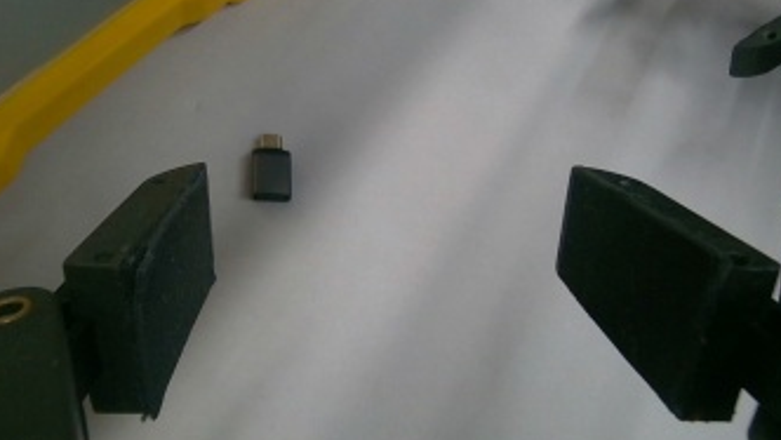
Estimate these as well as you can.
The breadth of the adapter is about 1.4 cm.
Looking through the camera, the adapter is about 18.6 cm away.
